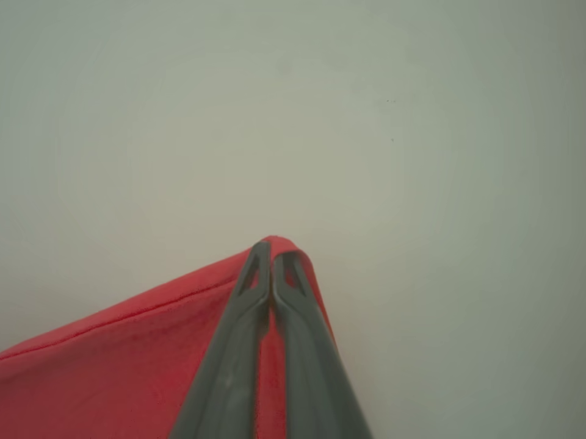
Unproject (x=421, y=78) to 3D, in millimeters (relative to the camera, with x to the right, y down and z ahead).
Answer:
(92, -101, 224)

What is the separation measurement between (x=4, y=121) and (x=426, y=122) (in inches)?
14.07

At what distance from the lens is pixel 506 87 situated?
0.700ft

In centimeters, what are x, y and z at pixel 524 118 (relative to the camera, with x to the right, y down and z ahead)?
(16.1, -7.0, 21.4)

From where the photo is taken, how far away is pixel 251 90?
247 millimetres

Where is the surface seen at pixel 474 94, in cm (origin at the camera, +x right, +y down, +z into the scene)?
(12.7, -8.7, 21.7)

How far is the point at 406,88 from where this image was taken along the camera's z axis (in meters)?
0.228

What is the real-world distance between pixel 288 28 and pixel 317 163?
9.9cm

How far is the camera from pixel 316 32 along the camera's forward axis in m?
0.230

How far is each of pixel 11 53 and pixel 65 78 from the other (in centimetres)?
5.3

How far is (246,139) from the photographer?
253 millimetres

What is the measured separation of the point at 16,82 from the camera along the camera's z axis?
254 mm

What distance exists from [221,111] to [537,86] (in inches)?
9.04

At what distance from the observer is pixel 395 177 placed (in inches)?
9.43

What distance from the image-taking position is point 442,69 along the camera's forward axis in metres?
0.219

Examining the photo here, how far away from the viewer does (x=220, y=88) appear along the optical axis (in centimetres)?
25.0

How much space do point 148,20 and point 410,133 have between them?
0.722 feet
